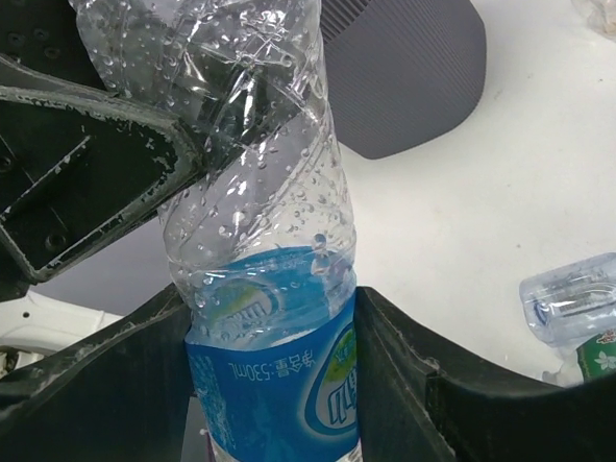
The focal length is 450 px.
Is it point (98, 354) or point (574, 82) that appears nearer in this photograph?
point (98, 354)

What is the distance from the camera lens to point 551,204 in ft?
1.398

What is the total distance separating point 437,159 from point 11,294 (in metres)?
0.464

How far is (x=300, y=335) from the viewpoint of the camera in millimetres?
114

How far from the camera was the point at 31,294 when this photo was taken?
47.6cm

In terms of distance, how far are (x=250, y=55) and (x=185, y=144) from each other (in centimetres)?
2.6

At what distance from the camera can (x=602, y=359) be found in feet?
0.950

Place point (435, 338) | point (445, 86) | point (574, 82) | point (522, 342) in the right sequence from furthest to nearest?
point (445, 86), point (574, 82), point (522, 342), point (435, 338)

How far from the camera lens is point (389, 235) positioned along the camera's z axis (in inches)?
22.00

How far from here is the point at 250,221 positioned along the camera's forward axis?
0.365 ft

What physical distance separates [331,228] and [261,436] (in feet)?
0.194

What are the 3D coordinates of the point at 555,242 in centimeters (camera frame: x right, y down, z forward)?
(21.8, 1.0, 40.9)

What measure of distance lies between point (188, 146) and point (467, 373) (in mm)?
74

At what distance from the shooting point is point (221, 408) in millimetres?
121

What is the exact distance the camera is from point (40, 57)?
0.527ft

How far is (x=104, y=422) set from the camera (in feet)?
0.229

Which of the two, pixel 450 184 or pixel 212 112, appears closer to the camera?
pixel 212 112

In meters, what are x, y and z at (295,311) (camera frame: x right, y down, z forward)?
(-0.003, 0.020, 0.114)

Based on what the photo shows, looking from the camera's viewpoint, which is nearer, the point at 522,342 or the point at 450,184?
the point at 522,342

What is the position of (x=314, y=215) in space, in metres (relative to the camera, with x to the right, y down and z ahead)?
(0.001, -0.004, 0.116)

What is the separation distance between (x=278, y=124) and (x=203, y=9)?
3.2 centimetres

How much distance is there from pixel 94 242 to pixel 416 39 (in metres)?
0.429

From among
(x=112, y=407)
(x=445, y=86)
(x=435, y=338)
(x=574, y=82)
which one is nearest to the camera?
(x=112, y=407)
